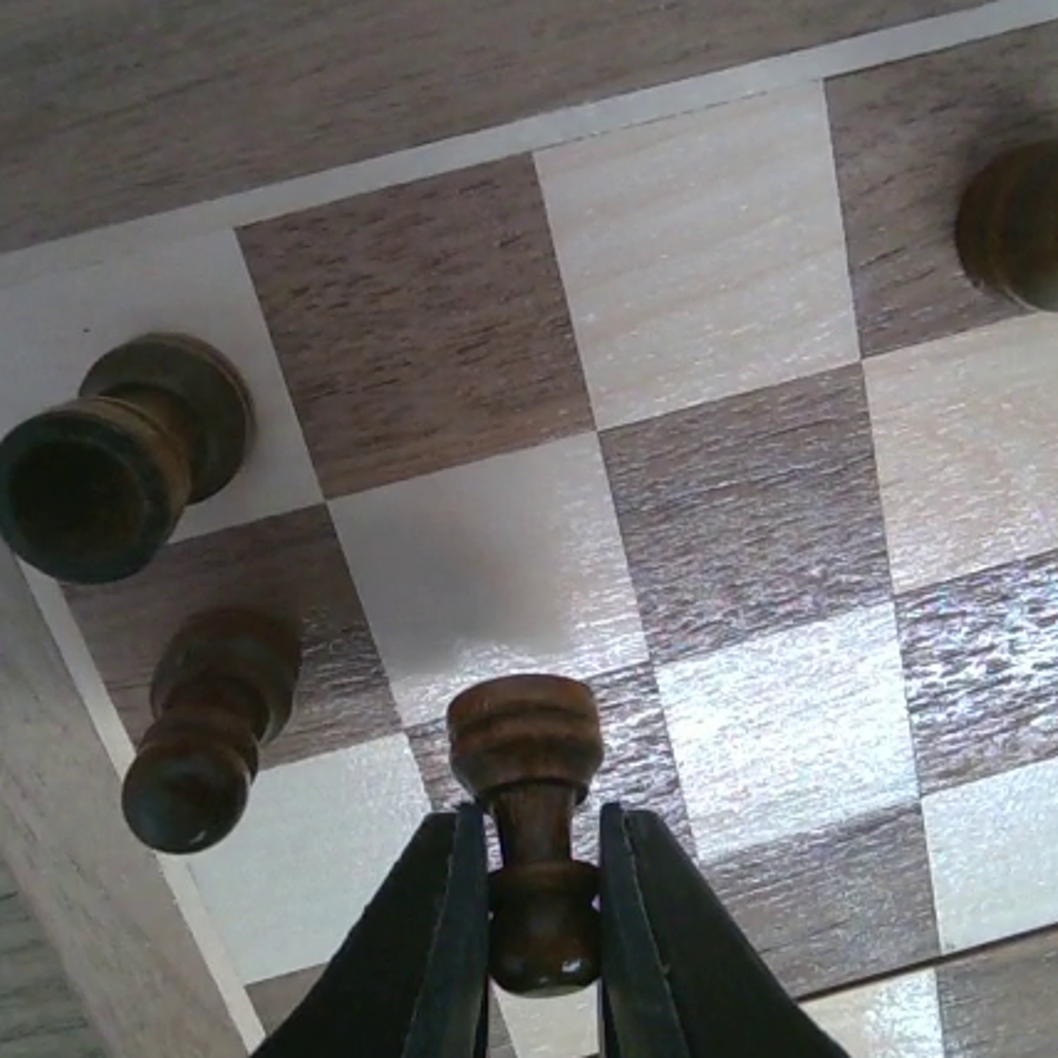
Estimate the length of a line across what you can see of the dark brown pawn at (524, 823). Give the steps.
Actual size ≈ 2.9 cm
Endpoints: (524, 675), (524, 994)
Apparent size = 994 - 675 = 319 px
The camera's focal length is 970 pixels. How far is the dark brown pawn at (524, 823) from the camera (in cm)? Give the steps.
Distance = focal length · actual size / apparent size = 970 · 2.9 / 319 = 8.8 cm
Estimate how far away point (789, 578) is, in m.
0.116
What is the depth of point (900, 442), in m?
0.112
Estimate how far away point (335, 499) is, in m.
0.106
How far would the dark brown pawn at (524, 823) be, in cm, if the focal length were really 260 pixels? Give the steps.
Distance = focal length · actual size / apparent size = 260 · 2.9 / 319 = 2.4 cm
